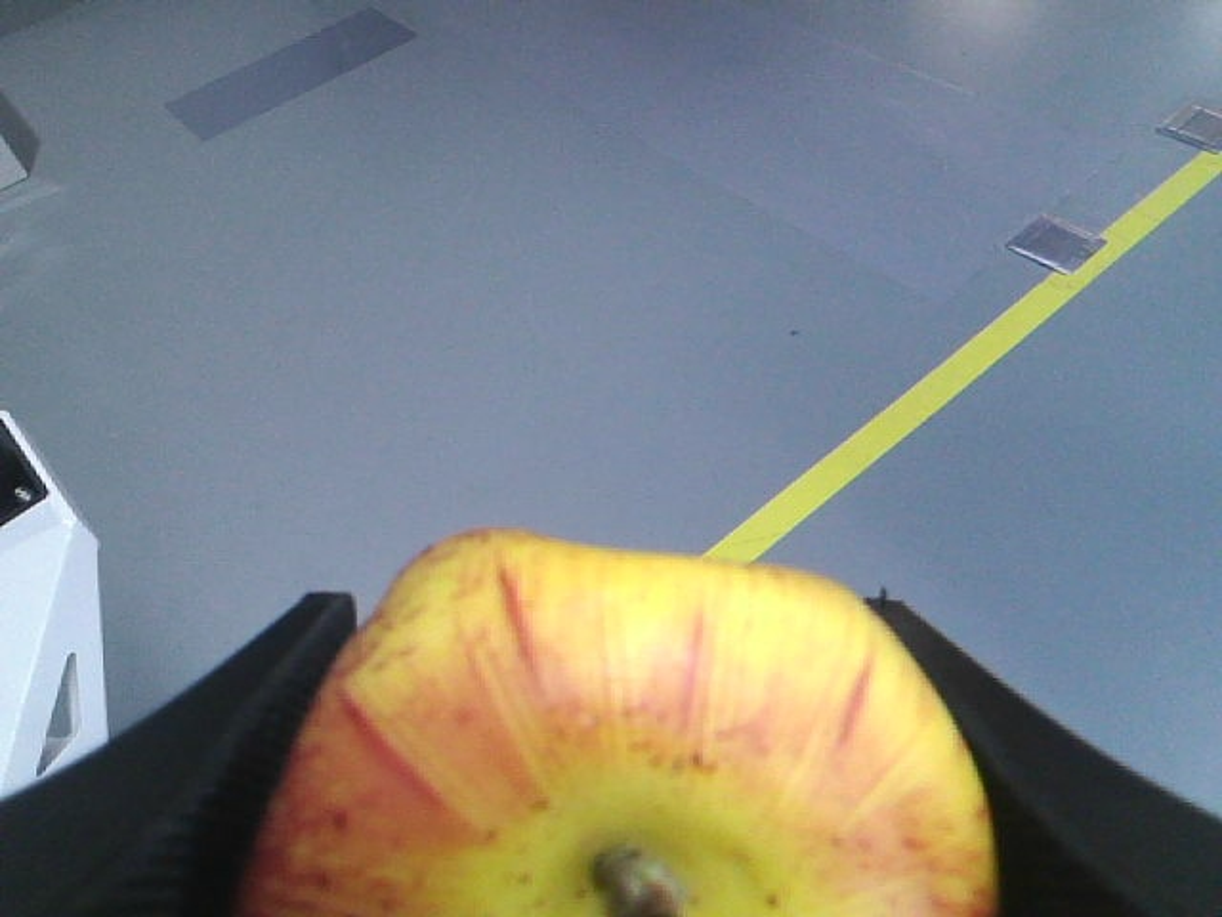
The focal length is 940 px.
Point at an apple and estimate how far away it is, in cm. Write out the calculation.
Pixel: (562, 730)
Edges: (304, 723), (953, 723)
Apparent size = 953 - 304 = 649 px
Actual size ≈ 6.3 cm
Distance = focal length * actual size / apparent size = 940 * 6.3 / 649 = 9.1 cm
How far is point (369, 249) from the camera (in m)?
1.845
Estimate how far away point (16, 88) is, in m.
2.475
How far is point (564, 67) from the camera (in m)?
2.204
